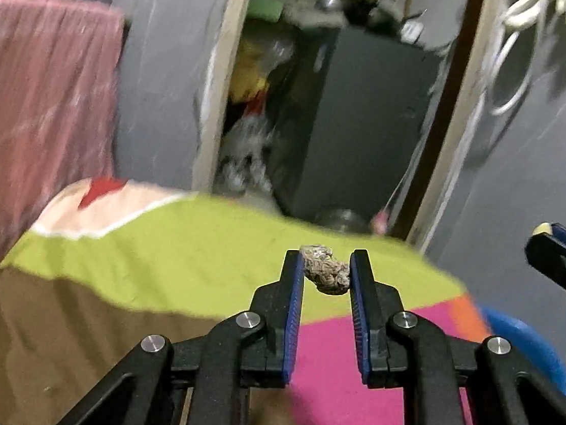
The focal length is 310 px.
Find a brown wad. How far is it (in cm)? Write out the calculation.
Location: (327, 269)
Edge pixels: (321, 246), (331, 295)
Size in the image = sqrt((331 - 321)^2 + (295 - 246)^2) = 50 px
True size ≈ 2.2 cm
Distance = focal length * true size / size in the image = 310 * 2.2 / 50 = 13.6 cm
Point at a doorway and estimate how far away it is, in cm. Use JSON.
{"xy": [352, 41], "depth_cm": 102.4}
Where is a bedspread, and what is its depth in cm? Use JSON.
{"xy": [179, 260], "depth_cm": 26.5}
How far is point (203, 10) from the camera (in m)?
0.563
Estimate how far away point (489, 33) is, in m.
0.759
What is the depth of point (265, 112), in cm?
163.2
